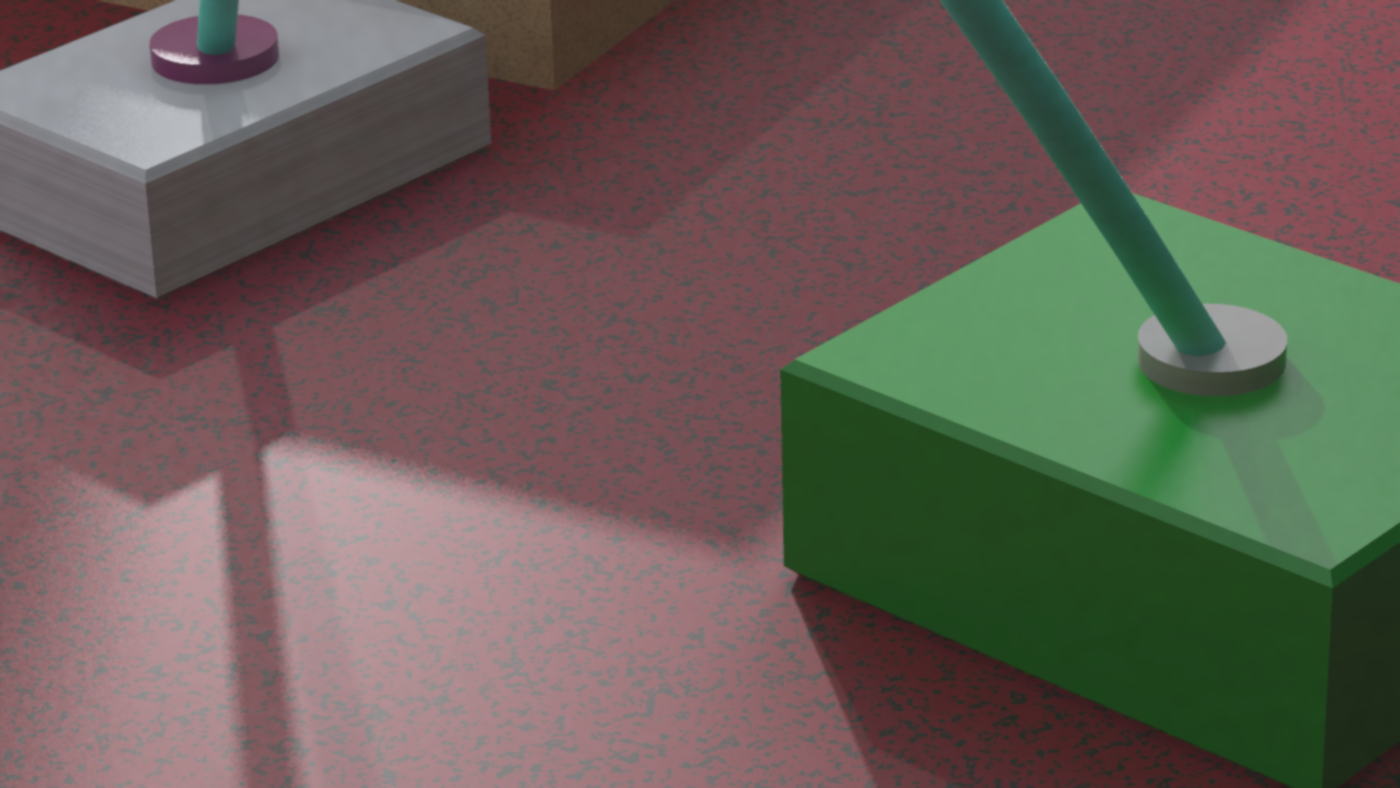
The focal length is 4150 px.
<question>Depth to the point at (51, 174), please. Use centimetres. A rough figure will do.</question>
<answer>Maybe 92 cm.</answer>
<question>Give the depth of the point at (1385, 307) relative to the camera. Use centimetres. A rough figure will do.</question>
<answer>Estimated at 79 cm.</answer>
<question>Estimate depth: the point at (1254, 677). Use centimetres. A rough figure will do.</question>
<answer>The camera is 73 cm from the point at (1254, 677).</answer>
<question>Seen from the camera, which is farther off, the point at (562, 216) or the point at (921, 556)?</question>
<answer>The more distant is the point at (562, 216).</answer>
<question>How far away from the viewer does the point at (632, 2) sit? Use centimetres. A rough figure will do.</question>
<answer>About 103 cm.</answer>
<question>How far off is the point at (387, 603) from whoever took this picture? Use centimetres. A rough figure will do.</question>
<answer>I'd say 80 cm.</answer>
